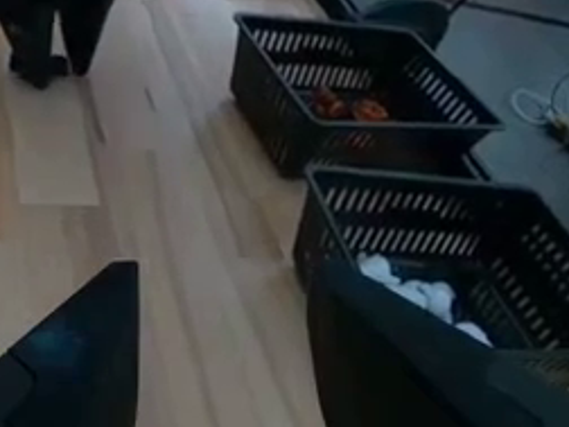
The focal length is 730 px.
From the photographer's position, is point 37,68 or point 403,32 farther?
point 403,32

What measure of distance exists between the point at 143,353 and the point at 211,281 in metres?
0.060

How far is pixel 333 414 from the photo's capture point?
0.098 m

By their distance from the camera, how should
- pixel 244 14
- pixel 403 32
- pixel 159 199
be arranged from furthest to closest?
pixel 403 32, pixel 244 14, pixel 159 199

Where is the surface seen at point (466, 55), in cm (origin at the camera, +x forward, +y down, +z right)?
(296.9, -61.8, 68.6)

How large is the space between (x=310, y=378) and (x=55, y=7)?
0.777ft

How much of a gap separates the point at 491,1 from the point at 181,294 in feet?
11.333

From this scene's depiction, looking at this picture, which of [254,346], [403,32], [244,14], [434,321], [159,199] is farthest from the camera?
[403,32]

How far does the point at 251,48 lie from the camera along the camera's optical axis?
447 mm

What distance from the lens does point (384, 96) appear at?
1.816ft

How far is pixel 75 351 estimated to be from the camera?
0.072m

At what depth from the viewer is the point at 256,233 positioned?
1.311ft

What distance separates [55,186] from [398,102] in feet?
0.912

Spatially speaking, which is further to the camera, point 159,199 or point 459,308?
point 459,308

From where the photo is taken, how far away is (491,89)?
9.239ft

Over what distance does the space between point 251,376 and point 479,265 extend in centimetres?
18.0

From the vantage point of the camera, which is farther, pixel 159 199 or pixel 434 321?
pixel 159 199

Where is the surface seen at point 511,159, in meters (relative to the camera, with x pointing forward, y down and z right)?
(2.461, -0.177, 0.696)

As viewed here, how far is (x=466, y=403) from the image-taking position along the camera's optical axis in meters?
0.069

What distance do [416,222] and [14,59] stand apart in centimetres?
24.4

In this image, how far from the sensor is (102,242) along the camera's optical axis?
1.139 feet

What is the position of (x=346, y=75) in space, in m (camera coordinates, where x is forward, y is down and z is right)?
(0.543, -0.101, 0.043)

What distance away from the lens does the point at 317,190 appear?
1.175 feet
